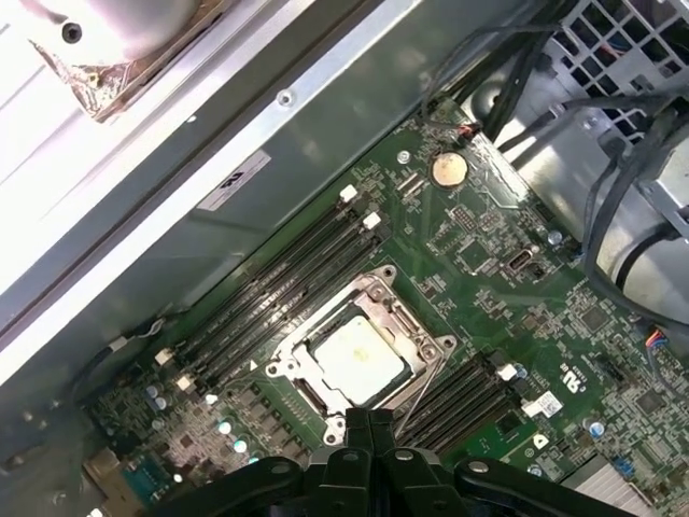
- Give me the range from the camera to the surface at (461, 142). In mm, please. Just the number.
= 254
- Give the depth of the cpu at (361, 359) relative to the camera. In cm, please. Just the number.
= 25
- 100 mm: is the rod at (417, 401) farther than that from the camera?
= Yes
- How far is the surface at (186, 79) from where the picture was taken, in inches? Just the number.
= 11
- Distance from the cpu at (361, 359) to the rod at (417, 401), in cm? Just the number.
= 4
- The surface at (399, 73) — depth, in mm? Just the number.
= 176
